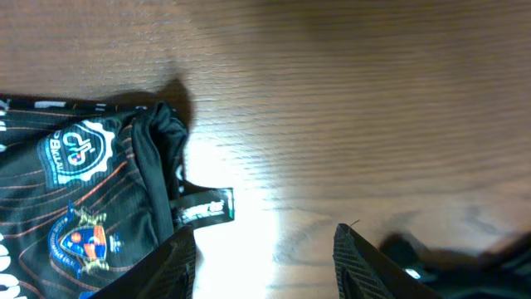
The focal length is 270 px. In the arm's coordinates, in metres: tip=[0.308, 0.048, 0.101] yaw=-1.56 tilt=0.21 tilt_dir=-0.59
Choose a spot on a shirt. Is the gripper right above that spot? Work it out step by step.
Shirt: pixel (83, 183)
Spot straight below the gripper: (246, 156)
Offset right in the picture ≈ -0.111 m
Offset up in the picture ≈ -0.013 m
Picture right, in the arm's axes = (cos(yaw), sin(yaw)) = (cos(-1.56), sin(-1.56)) = (0.011, -1.000)
Picture up, in the arm's axes = (-sin(yaw), cos(yaw)) = (1.000, 0.011)
Move = offset right × picture right + offset up × picture up = -0.111 × (0.011, -1.000) + (-0.013) × (1.000, 0.011) = (-0.014, 0.111) m
New position = tip + move = (0.308, 0.048) + (-0.014, 0.111) = (0.294, 0.159) m
Length of the move = √((-0.014)² + 0.111²) = 0.112 m
Lined up (within 0.02 m)? 0.112 ≥ 0.02, so no
